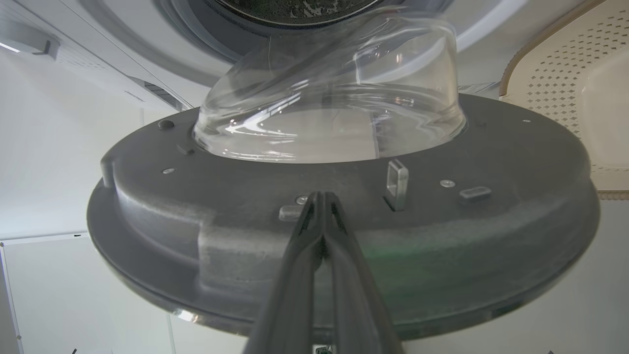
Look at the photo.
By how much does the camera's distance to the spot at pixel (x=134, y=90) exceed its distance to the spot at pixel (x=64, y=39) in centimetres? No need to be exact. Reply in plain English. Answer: The spot at pixel (x=134, y=90) is 14 cm farther back.
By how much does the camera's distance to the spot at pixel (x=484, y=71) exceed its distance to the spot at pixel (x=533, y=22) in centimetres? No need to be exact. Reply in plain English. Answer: The spot at pixel (x=484, y=71) is 14 cm farther back.
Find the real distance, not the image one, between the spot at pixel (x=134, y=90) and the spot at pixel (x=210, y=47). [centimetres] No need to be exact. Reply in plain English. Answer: My estimate is 19 cm.
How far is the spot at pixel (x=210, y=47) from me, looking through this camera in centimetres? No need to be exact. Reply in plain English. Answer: Around 31 cm.
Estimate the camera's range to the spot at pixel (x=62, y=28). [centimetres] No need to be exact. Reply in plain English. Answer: It's roughly 24 cm from the lens.
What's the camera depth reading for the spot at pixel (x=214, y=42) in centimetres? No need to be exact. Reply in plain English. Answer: Somewhere near 30 cm.
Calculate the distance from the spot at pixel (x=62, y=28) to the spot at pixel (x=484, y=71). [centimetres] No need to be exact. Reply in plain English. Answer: That's roughly 61 cm.
